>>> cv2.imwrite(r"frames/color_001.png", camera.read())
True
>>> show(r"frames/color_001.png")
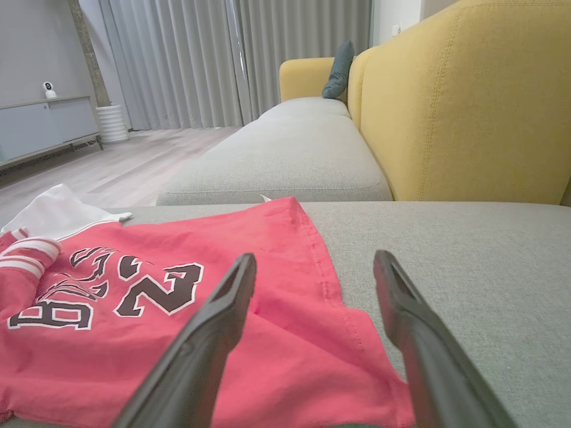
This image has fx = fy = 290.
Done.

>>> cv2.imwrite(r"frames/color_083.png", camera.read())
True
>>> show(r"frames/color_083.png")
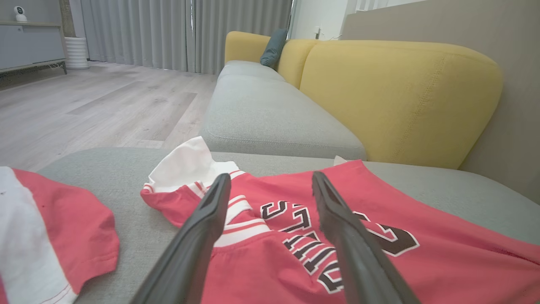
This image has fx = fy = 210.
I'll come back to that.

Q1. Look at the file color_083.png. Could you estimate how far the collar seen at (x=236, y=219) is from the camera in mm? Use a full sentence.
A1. The camera is separated from the collar seen at (x=236, y=219) by 216 millimetres.

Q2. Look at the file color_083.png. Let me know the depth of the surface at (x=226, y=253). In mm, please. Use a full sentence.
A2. Relative to the camera, the surface at (x=226, y=253) sits at a depth of 191 millimetres.

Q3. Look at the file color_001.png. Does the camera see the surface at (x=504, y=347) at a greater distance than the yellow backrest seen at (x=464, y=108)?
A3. No

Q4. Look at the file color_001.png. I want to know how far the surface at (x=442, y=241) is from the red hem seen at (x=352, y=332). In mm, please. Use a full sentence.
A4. A straight line from the surface at (x=442, y=241) to the red hem seen at (x=352, y=332) would be 194 millimetres long.

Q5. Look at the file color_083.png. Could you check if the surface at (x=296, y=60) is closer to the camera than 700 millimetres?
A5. No

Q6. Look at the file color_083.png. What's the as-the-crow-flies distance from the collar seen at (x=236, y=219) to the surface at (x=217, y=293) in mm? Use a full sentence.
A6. The Euclidean distance from the collar seen at (x=236, y=219) to the surface at (x=217, y=293) measures 68 millimetres.

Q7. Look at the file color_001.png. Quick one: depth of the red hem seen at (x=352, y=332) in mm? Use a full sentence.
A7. From where the picture was taken, the red hem seen at (x=352, y=332) is about 176 millimetres away.

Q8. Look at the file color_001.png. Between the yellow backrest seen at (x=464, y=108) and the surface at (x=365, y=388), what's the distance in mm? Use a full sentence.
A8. A string stretched from the yellow backrest seen at (x=464, y=108) to the surface at (x=365, y=388) would measure 501 millimetres.

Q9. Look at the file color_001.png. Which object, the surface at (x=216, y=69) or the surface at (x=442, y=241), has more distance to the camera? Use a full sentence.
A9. Between the surface at (x=216, y=69) and the surface at (x=442, y=241), the greater distance from the camera belongs to the surface at (x=216, y=69).

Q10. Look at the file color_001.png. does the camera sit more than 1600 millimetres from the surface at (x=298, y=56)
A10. Yes

